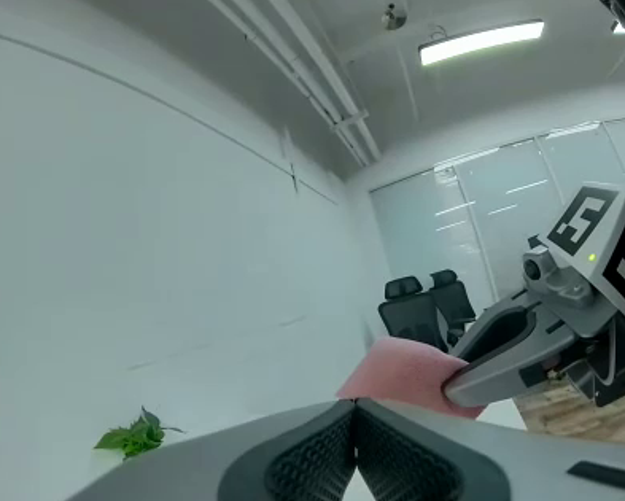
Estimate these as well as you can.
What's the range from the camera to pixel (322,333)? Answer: 151.3 cm
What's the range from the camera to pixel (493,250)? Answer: 217.6 cm
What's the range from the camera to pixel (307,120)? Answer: 265.9 cm
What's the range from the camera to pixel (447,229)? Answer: 244.9 cm
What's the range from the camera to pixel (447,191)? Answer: 247.5 cm
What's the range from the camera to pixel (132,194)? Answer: 78.5 cm
